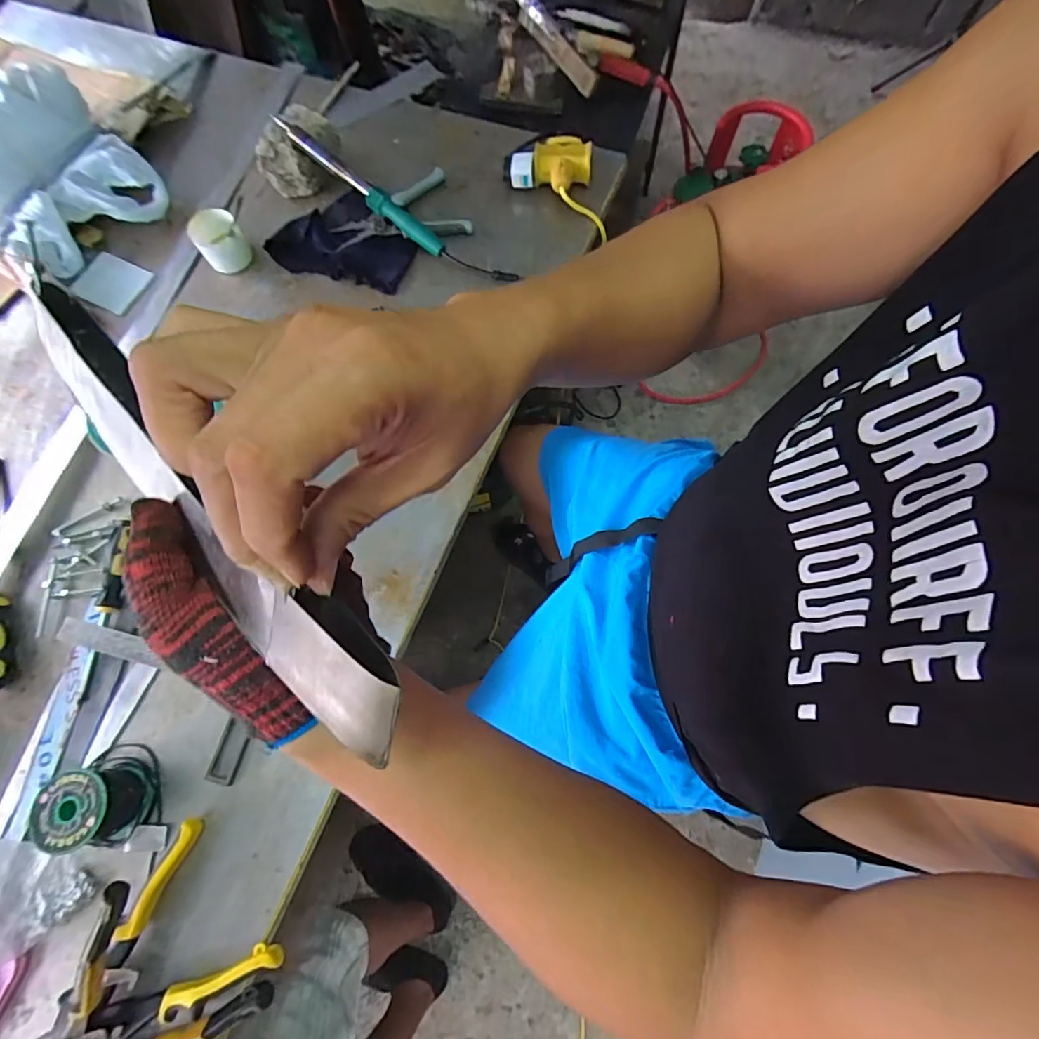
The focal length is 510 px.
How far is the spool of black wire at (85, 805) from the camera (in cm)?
50.1
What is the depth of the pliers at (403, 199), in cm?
74.0
